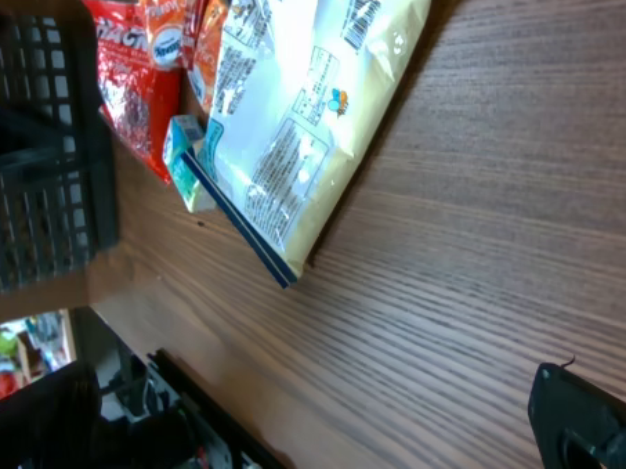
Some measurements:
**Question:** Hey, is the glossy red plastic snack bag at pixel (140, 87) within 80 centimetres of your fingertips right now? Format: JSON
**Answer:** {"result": true}

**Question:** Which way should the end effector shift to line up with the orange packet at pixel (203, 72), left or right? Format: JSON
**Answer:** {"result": "left"}

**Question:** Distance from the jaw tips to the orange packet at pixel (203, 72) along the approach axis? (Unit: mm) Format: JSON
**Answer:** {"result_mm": 266}

